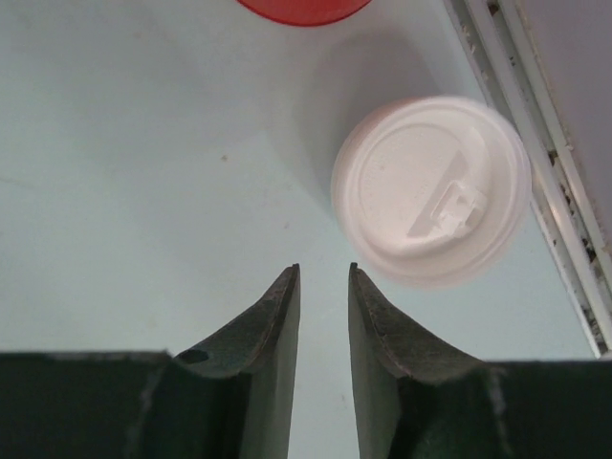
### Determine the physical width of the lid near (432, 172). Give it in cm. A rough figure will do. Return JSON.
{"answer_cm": 10}

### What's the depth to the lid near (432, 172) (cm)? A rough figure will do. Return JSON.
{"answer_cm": 20}

